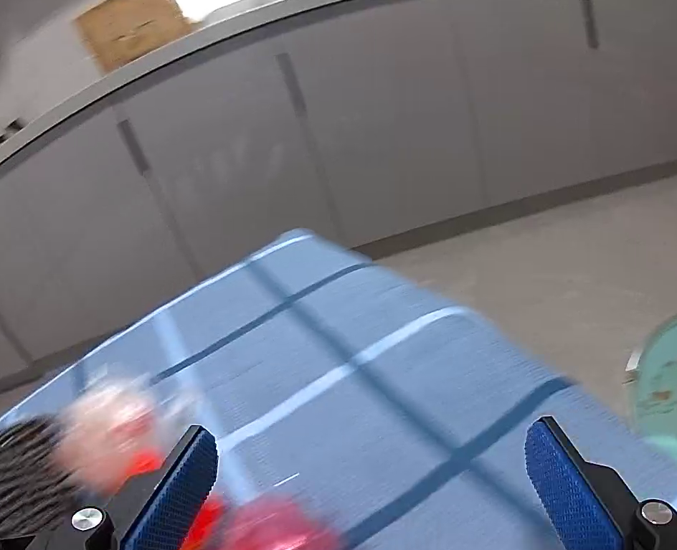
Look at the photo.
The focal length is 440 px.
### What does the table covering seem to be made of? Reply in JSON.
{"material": "fabric"}

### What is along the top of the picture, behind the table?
It is a row of grey cabinets under a countertop.

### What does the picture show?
A slightly blurry view from a gripper over a table with a blue checked cloth and some plastic-wrapped items, with a row of grey cabinets behind it.

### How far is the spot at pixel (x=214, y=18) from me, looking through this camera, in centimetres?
135.3 cm

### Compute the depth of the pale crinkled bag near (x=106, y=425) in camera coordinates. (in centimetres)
19.3 cm

